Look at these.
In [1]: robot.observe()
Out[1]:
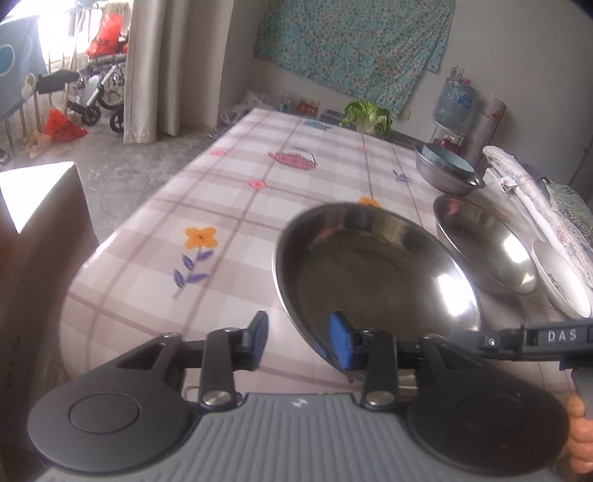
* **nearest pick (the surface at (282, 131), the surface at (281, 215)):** surface at (281, 215)
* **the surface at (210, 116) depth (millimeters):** 1606
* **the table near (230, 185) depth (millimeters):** 329
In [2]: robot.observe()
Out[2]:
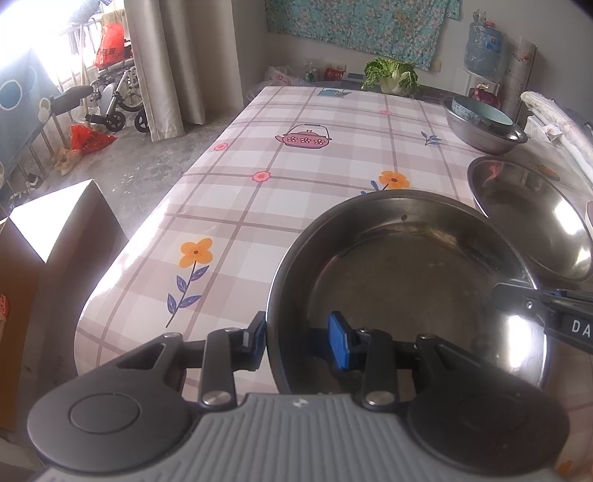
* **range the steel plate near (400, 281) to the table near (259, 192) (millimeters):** 175
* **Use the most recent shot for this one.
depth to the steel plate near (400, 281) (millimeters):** 178
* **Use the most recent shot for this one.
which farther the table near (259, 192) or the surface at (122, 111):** surface at (122, 111)
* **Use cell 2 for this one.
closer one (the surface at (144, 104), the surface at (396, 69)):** surface at (396, 69)
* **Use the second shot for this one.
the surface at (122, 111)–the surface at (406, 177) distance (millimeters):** 2411
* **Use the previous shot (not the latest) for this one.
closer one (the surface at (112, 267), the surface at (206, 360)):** surface at (206, 360)
